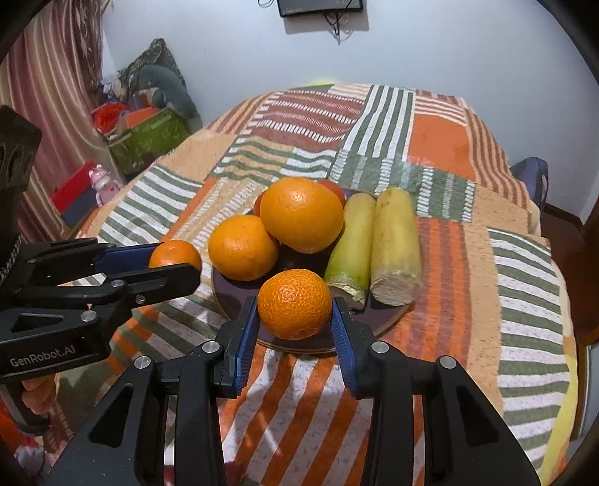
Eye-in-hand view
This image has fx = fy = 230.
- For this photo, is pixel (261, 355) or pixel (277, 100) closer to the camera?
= pixel (261, 355)
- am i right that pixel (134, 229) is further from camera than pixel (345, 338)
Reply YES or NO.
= YES.
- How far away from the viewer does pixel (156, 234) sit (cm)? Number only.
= 30.3
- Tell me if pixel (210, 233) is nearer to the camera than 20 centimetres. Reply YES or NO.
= NO.
